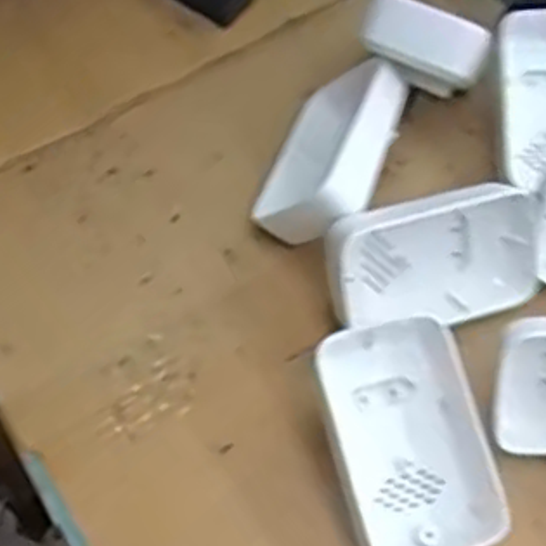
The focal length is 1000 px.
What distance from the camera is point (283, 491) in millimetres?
426

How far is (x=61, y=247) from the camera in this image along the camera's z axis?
0.481 metres

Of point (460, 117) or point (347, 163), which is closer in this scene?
point (347, 163)

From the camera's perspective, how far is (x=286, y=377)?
0.454 meters

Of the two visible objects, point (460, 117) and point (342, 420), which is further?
point (460, 117)

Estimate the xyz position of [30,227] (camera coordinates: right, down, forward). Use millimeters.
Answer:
(-120, -22, 485)

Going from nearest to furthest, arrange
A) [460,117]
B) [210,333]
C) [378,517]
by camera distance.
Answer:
[378,517]
[210,333]
[460,117]

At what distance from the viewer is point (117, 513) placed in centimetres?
41.9

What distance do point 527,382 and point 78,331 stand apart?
0.203 metres

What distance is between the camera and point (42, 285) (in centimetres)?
46.8

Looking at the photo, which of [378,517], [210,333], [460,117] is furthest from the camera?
[460,117]

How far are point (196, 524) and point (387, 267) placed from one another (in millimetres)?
146

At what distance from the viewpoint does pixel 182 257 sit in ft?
1.581

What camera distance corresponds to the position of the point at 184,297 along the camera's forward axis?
0.471 meters

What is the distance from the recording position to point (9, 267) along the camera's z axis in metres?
0.472

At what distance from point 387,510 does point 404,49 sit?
8.40 inches

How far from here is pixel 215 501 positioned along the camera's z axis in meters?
0.424

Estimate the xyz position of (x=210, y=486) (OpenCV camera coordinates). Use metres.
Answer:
(-0.027, 0.091, 0.427)

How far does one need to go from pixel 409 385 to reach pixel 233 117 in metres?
0.180

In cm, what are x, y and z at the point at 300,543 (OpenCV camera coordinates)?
(1.1, 11.2, 41.5)

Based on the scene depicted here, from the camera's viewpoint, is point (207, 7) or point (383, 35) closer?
point (383, 35)

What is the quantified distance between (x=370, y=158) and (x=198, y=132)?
0.339ft

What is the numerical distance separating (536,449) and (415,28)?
0.653 ft
